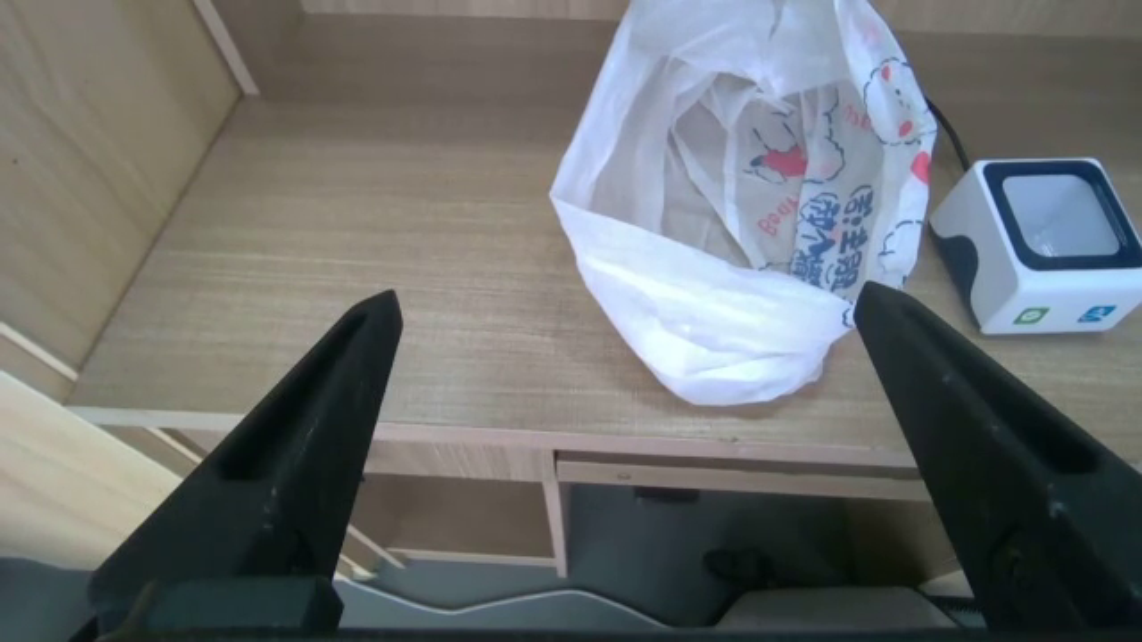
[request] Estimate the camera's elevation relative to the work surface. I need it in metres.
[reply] 0.350 meters.
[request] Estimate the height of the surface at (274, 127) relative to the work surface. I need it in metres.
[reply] 0.000 meters.
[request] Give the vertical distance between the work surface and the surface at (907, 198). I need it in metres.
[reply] 0.077 meters.
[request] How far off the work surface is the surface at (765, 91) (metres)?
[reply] 0.018 meters.
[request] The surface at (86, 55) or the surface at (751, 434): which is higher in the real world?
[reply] The surface at (86, 55).
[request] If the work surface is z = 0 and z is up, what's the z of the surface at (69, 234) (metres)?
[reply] 0.056 meters.
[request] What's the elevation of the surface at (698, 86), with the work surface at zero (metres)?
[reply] 0.025 meters.
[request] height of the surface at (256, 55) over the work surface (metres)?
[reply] 0.026 meters.
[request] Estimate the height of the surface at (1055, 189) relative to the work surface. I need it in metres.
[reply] 0.064 meters.
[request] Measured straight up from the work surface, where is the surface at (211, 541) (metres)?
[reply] 0.278 meters.
